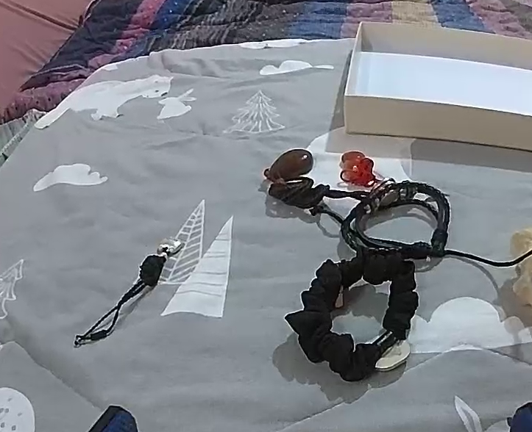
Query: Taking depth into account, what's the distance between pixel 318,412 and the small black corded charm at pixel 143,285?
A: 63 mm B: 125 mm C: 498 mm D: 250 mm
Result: B
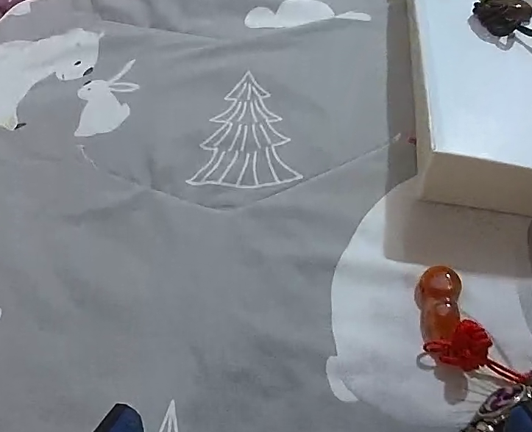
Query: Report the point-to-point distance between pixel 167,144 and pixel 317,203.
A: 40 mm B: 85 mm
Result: B
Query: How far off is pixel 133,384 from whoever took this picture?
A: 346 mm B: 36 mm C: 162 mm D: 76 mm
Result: C
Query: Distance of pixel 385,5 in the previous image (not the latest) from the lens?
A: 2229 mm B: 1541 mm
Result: B
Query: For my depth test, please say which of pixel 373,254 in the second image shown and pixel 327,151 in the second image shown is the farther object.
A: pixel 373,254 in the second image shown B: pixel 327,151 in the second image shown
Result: B
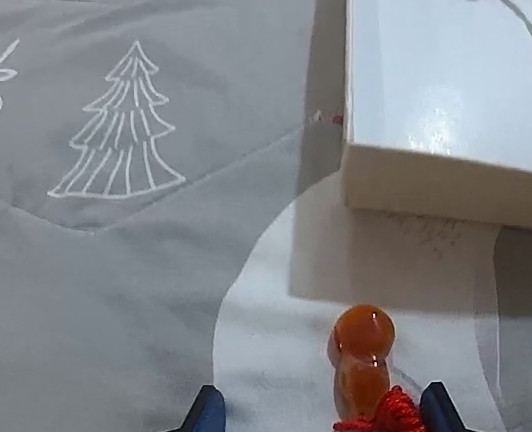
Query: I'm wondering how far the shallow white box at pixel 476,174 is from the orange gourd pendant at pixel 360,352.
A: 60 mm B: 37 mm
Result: A
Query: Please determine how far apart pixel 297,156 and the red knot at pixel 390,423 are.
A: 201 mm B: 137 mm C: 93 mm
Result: C
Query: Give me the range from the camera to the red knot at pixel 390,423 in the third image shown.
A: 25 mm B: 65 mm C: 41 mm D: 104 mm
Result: D
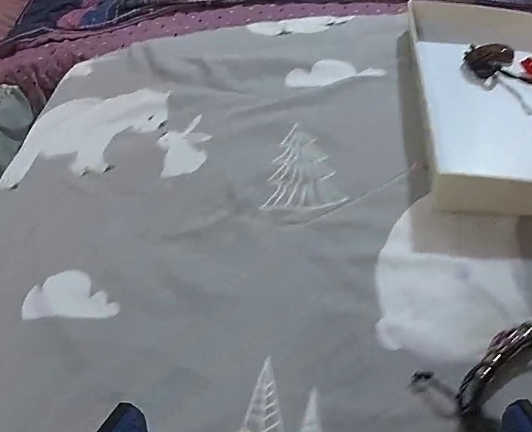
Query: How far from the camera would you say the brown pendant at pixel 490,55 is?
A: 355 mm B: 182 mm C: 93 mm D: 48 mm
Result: A
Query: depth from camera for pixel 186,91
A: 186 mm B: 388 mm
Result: B
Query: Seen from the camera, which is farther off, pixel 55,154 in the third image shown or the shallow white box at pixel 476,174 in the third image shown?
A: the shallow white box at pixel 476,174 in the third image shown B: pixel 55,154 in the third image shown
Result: B
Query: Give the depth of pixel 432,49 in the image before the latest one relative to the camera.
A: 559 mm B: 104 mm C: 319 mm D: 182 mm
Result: D
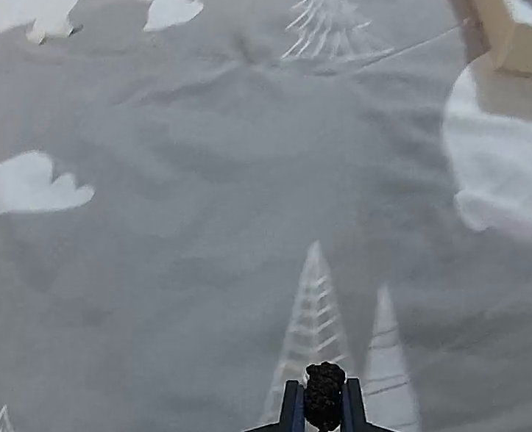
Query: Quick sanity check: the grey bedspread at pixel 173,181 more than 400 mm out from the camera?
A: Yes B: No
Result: B
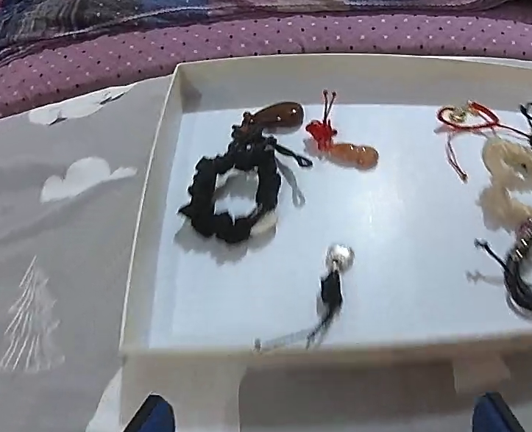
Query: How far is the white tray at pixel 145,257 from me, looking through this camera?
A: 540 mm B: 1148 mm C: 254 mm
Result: C
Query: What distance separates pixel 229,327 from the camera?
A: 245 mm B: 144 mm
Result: A
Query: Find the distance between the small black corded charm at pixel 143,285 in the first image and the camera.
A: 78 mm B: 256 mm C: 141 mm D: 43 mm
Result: B
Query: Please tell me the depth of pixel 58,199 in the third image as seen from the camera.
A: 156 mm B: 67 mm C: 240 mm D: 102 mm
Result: A
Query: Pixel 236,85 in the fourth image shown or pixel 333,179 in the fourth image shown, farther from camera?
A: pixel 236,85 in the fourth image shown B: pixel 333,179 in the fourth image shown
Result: A
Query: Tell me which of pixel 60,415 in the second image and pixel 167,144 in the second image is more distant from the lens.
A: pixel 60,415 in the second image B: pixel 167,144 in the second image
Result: B
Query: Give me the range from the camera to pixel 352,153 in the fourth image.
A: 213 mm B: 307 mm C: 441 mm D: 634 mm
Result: B
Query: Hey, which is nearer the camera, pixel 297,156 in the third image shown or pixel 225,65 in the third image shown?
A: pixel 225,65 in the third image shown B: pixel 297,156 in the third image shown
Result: B
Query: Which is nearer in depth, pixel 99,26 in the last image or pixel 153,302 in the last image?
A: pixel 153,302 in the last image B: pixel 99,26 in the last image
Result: A
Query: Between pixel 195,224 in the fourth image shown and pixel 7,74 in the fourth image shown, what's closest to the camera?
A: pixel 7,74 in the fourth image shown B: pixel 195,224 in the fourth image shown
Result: B
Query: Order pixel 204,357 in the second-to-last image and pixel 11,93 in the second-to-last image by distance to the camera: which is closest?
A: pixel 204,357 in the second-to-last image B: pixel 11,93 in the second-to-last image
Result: A
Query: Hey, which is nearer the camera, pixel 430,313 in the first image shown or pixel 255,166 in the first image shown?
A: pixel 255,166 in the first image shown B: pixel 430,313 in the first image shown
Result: B
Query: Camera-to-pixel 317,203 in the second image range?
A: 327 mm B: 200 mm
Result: B
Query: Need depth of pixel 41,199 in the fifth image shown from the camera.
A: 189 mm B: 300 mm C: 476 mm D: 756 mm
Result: A
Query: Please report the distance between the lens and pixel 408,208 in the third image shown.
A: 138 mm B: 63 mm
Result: A
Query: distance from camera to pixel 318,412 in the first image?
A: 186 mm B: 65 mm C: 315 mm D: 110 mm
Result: A
